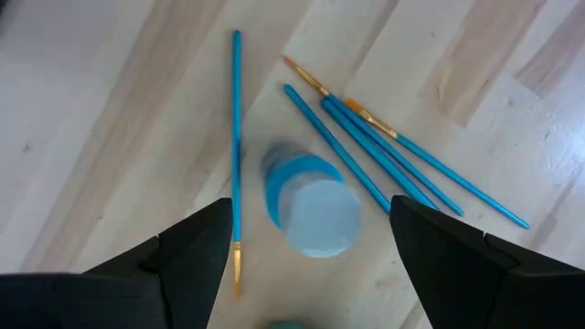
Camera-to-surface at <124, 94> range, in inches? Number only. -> 6.8
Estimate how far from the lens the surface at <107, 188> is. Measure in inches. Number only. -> 7.1
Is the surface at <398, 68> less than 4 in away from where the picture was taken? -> Nope.
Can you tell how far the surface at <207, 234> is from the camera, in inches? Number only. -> 3.2
